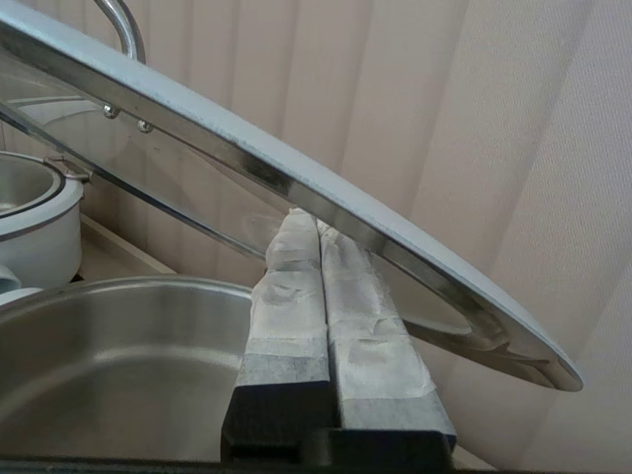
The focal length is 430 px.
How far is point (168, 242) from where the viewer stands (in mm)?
594

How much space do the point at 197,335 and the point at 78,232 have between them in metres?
0.288

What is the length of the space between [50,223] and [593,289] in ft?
1.722

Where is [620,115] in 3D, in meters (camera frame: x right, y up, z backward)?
(0.183, 0.073, -0.264)

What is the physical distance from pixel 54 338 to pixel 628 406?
42.0 cm

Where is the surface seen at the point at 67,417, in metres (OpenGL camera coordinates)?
(-0.191, -0.139, -0.305)

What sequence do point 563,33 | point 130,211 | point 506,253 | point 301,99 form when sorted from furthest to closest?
1. point 130,211
2. point 301,99
3. point 506,253
4. point 563,33

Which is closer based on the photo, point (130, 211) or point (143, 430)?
point (143, 430)

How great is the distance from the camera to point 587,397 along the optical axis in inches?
12.44

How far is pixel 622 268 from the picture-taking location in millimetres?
285

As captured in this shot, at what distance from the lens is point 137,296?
1.147ft

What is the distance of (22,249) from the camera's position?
0.425 meters

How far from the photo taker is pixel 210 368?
1.221ft

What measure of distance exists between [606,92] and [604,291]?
12.8 cm

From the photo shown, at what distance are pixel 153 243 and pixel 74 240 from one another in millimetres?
114

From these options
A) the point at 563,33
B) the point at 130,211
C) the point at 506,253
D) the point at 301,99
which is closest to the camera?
the point at 563,33

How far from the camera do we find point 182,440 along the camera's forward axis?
1.073ft

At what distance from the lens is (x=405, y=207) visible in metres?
0.357

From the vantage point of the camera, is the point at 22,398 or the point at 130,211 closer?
the point at 22,398

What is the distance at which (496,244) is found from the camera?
324 mm

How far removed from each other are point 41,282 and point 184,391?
0.244m

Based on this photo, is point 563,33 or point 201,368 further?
point 201,368

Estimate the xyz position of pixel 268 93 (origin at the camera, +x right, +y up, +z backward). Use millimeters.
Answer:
(-46, 137, -398)
